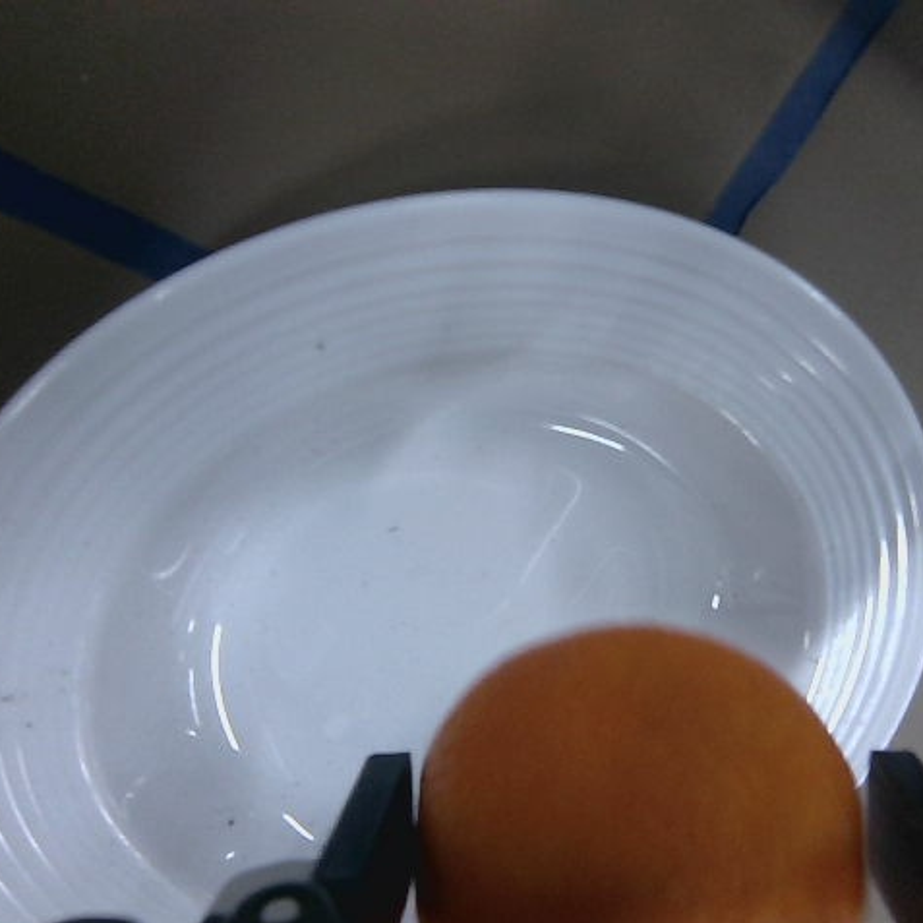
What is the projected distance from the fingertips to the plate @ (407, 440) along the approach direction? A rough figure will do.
About 4 cm
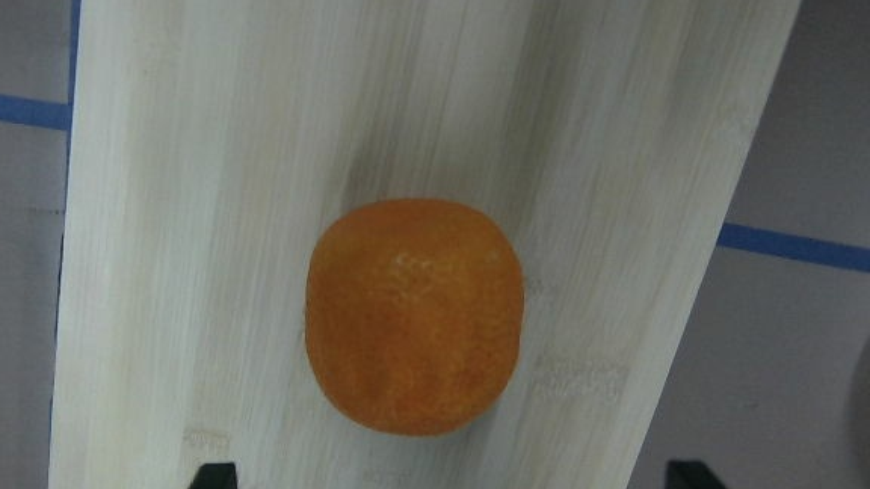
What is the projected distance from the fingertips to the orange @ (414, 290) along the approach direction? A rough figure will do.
About 4 cm
